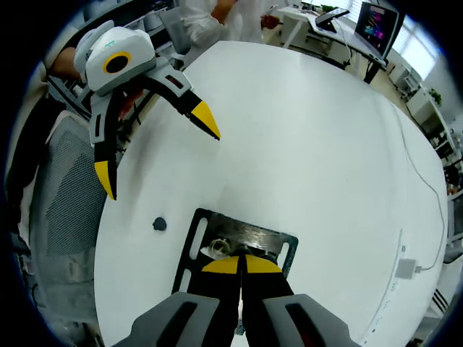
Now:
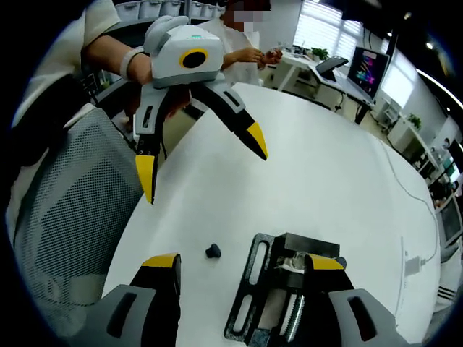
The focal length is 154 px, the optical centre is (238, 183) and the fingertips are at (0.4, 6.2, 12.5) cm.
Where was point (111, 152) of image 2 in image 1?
[85, 146]
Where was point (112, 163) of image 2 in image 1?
[88, 155]
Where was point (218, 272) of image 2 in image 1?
[162, 243]
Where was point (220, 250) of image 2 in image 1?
[165, 223]
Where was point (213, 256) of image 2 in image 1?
[157, 229]
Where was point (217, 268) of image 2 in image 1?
[162, 239]
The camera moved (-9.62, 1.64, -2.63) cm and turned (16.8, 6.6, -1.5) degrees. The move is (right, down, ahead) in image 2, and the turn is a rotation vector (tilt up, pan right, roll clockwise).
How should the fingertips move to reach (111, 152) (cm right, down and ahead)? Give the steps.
In image 1: (85, 146)
Lens distortion: too large to triangulate
Estimated depth ≈ 16.5 cm
Right of the camera ≈ -18.6 cm
Down from the camera ≈ -4.6 cm
From the fingertips = (right, down, depth) − fingertips = (-18.6, -4.6, 16.5) − (0.4, 6.2, 12.5) = (-19.0, -10.8, 4.0) cm
Between the fingers? no
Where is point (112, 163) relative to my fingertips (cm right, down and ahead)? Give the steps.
In image 1: (88, 155)
Lens distortion: too large to triangulate
Estimated depth ≈ 17.1 cm
Right of the camera ≈ -18.9 cm
Down from the camera ≈ -2.9 cm
From the fingertips = (right, down, depth) − fingertips = (-18.9, -2.9, 17.1) − (0.4, 6.2, 12.5) = (-19.3, -9.1, 4.6) cm
Between the fingers? no
